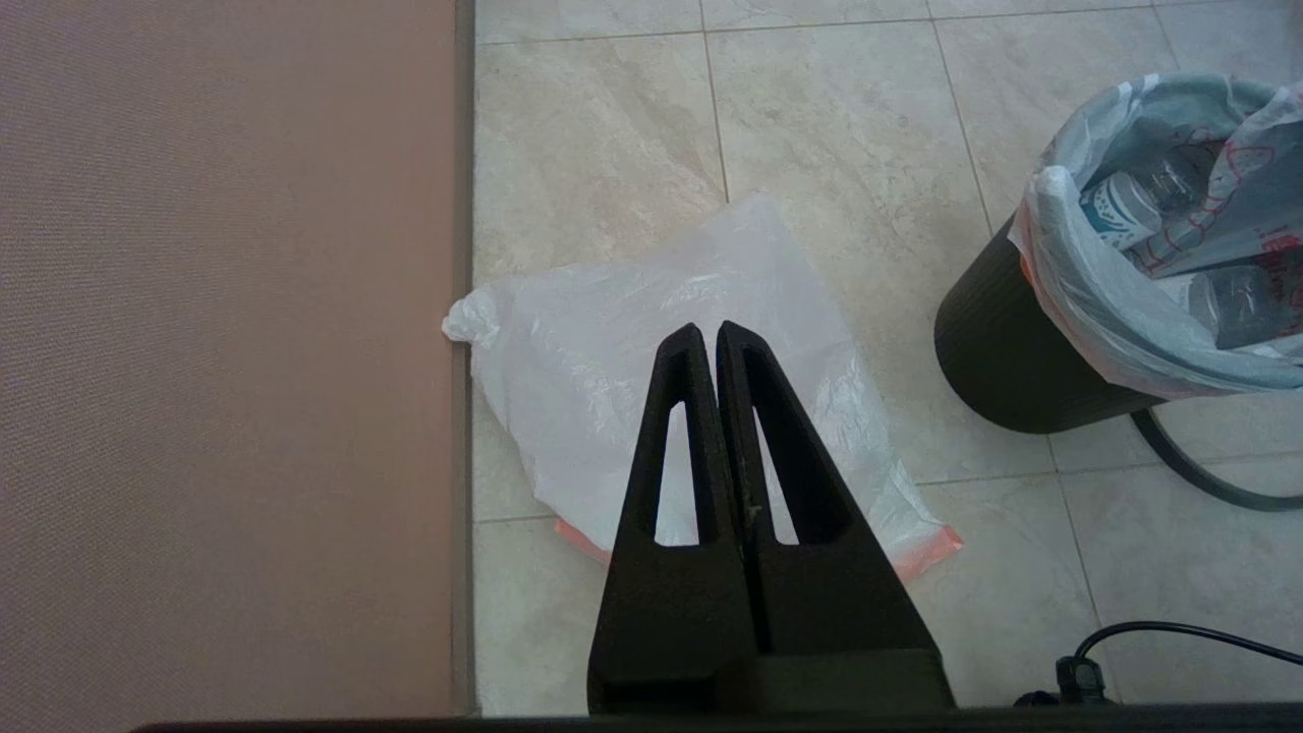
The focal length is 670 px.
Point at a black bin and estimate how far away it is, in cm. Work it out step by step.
Location: (1020, 375)
Opposite edges: (961, 278), (1083, 424)
Apparent size = √((1083 − 961)² + (424 − 278)²) = 190 px
Actual size ≈ 17.6 cm
Distance from the camera = focal length × actual size ÷ apparent size = 670 × 17.6 ÷ 190 = 62.1 cm
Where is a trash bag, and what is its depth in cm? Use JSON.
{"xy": [1137, 337], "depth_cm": 44.0}
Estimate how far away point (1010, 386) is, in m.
0.620
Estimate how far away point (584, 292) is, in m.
0.618
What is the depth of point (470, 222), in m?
0.765
